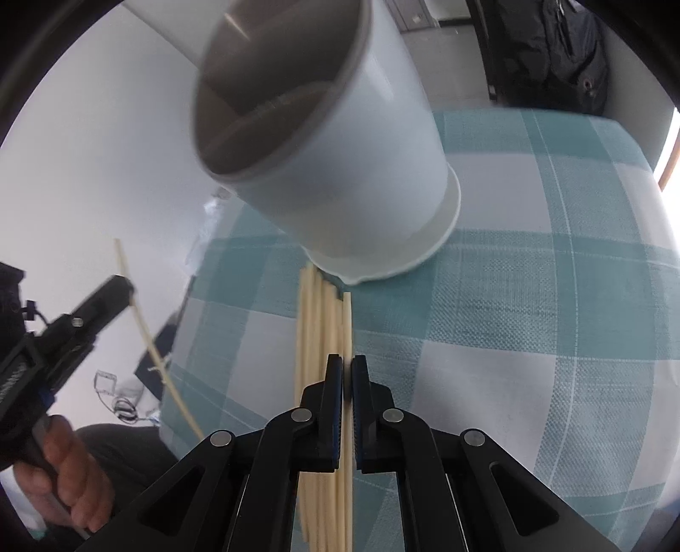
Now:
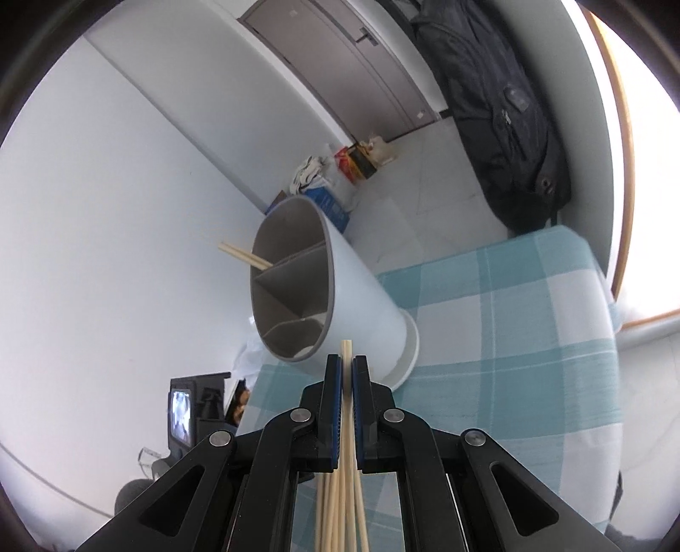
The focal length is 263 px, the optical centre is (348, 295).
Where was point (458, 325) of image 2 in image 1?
[511, 183]
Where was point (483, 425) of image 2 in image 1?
[566, 332]
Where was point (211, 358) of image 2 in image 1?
[162, 254]
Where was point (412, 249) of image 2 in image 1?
hidden
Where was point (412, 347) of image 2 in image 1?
[452, 196]
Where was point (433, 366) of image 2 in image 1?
[481, 231]
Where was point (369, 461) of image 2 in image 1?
on the gripper
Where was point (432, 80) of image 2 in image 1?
out of view
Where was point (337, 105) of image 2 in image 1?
out of view
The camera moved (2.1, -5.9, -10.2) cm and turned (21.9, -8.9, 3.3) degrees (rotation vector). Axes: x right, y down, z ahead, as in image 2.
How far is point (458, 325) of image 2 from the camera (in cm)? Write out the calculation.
Match in image 1: (511, 183)
Lens distortion: too large to triangulate
Estimated depth: about 24.6 cm
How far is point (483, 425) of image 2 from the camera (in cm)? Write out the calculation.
Match in image 1: (566, 332)
Lens distortion: too large to triangulate
Estimated depth: about 17.1 cm
